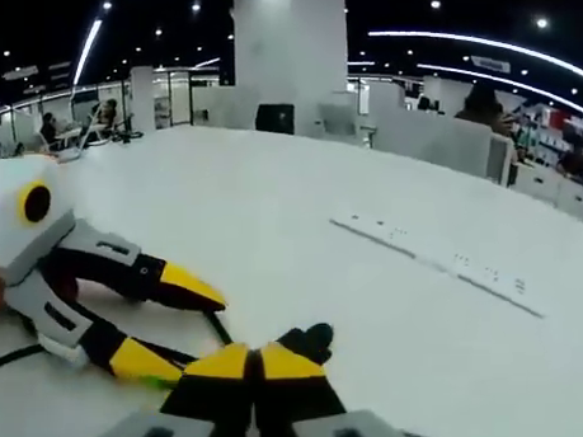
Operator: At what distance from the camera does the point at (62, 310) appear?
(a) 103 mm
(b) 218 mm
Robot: (a)
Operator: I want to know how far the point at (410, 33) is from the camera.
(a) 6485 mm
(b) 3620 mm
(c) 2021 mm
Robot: (b)
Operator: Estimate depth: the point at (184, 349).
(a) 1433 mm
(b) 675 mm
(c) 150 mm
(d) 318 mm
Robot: (c)
